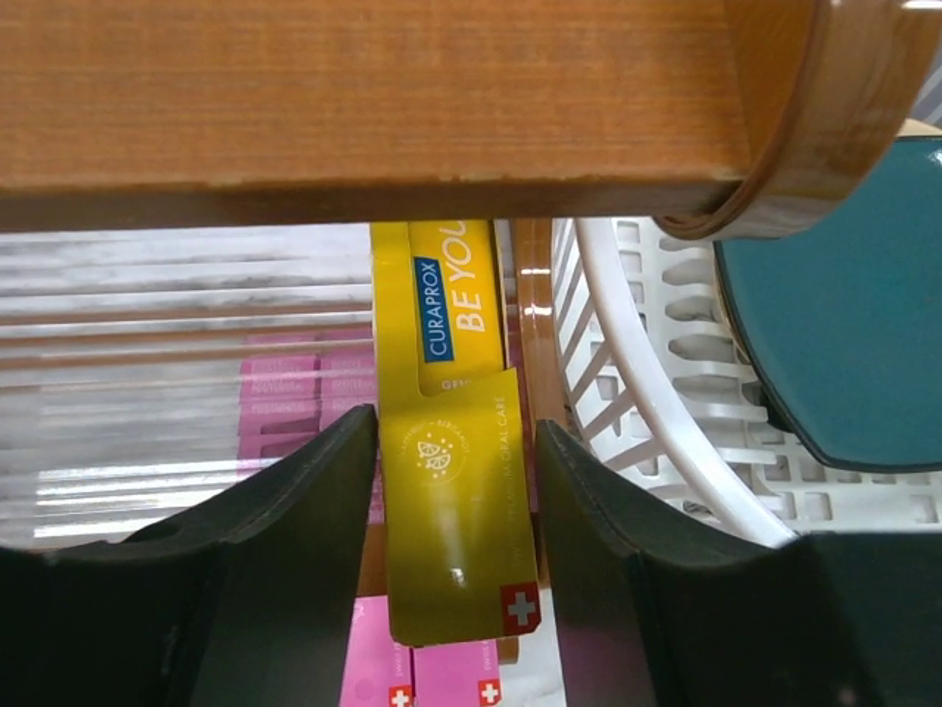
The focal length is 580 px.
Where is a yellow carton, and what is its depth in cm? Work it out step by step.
Position in the image: (459, 545)
Opposite edges: (380, 436), (521, 425)
Size in pixels = √((521 − 380)² + (436 − 425)²) = 141 px
Real size ≈ 3.4 cm
Distance from the camera = focal length × real size ÷ size in pixels = 580 × 3.4 ÷ 141 = 14.0 cm
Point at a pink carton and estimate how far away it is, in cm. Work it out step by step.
Position in the image: (457, 673)
Opposite edges: (414, 673), (498, 673)
Size in pixels = 498 − 414 = 84 px
Real size ≈ 3.6 cm
Distance from the camera = focal length × real size ÷ size in pixels = 580 × 3.6 ÷ 84 = 24.9 cm
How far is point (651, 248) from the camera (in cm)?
35.8
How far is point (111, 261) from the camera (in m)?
0.353
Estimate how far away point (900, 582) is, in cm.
3.2
